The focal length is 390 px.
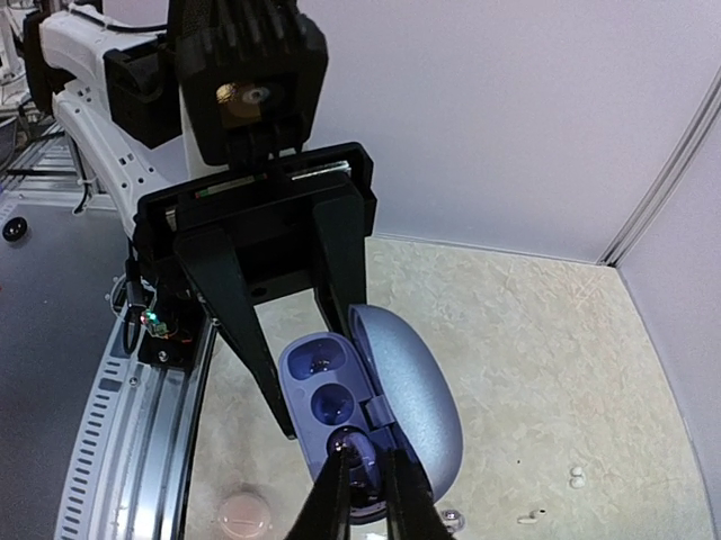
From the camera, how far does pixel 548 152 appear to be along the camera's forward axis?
1.793 feet

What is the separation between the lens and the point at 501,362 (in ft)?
1.56

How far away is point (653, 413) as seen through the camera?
445 millimetres

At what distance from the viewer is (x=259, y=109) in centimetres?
9.1

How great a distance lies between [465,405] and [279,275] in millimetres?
339

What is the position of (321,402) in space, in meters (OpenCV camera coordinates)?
(-0.013, 0.042, 0.114)

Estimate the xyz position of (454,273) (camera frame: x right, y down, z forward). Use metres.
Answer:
(0.140, 0.009, 0.572)

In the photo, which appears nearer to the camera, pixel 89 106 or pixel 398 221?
pixel 89 106

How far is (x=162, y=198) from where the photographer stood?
0.450 feet

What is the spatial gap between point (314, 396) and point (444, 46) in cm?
47.1

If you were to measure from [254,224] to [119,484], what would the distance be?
0.34 m

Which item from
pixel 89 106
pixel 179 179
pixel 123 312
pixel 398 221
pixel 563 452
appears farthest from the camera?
pixel 398 221

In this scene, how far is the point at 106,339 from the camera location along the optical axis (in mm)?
395

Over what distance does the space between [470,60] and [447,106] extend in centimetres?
7.5

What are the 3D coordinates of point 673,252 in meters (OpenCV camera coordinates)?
(0.566, -0.029, 0.541)

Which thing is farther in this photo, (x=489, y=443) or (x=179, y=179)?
(x=179, y=179)

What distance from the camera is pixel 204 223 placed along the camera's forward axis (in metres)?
0.13

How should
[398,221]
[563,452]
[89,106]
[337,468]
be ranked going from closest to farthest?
[337,468] < [89,106] < [563,452] < [398,221]

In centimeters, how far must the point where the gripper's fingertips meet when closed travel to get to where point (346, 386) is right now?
2.7

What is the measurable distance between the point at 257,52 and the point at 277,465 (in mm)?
373

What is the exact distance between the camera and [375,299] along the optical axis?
1.681ft

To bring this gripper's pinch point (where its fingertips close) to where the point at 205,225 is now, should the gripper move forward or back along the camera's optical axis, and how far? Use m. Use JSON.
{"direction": "forward", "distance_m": 0.038}

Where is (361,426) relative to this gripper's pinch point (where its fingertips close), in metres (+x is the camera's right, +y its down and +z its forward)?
(-0.002, -0.006, 0.014)

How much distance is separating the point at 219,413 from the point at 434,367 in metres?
0.34

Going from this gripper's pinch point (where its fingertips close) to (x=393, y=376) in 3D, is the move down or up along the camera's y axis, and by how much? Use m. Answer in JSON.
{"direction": "up", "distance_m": 0.025}

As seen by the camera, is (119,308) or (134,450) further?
(119,308)

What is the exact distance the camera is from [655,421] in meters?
0.43
